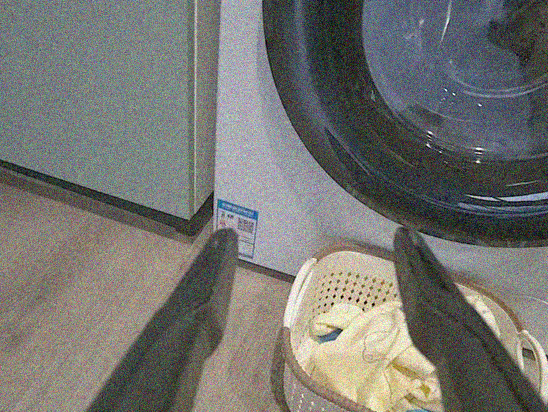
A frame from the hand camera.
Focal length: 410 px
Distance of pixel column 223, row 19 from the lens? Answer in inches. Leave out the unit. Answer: 18.1
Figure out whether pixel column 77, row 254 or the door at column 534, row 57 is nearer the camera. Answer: door at column 534, row 57
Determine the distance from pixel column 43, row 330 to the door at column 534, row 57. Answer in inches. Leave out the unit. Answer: 29.0
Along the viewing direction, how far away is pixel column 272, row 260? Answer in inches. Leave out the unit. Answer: 27.2
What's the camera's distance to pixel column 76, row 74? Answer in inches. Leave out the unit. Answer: 22.5
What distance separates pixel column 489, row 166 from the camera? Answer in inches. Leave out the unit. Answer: 17.4
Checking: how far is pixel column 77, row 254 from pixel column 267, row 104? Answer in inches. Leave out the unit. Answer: 18.2
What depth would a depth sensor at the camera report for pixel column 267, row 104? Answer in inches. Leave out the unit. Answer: 19.7
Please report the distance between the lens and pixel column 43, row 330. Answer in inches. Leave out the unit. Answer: 24.9
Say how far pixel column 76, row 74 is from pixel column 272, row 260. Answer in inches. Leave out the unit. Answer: 15.9
